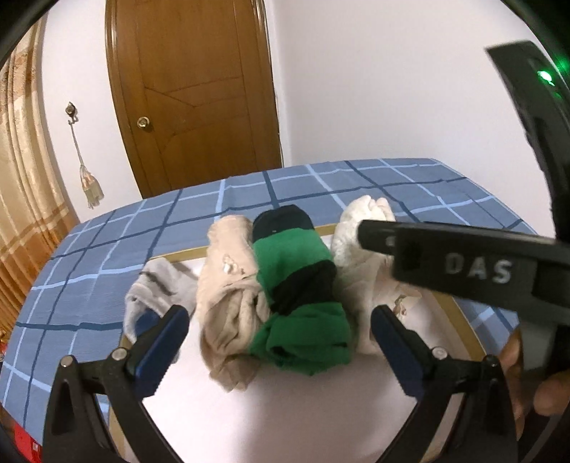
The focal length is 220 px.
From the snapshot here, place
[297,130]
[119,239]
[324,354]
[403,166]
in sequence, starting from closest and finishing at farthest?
[324,354], [119,239], [403,166], [297,130]

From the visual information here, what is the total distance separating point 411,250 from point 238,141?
124.5 centimetres

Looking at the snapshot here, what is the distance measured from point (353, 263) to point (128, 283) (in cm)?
28.1

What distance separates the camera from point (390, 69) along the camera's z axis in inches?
21.08

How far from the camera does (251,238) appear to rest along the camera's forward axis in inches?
7.55

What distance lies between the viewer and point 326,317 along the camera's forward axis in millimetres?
135

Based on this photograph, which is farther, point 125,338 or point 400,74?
point 400,74

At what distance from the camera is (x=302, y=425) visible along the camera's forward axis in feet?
0.372

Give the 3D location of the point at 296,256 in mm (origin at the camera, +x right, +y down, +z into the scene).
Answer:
(9, 19, 166)

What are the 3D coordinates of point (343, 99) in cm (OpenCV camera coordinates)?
(24.8, -56.2, 79.5)

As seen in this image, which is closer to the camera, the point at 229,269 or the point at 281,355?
the point at 281,355

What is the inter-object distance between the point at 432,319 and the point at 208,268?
21.8cm

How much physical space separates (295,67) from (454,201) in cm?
104.4

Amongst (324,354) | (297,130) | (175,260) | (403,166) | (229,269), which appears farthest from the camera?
(297,130)

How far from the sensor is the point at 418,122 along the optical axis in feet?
1.823

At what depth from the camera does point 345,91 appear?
30.00 inches

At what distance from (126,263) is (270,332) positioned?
0.273 metres

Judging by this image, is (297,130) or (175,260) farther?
(297,130)

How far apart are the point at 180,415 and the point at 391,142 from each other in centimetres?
87.8

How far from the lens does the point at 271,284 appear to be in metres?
0.165

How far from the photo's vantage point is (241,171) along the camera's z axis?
1250mm

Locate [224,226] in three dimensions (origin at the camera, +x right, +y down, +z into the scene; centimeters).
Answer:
(-5.4, -0.5, 19.6)

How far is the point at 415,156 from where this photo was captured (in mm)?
622
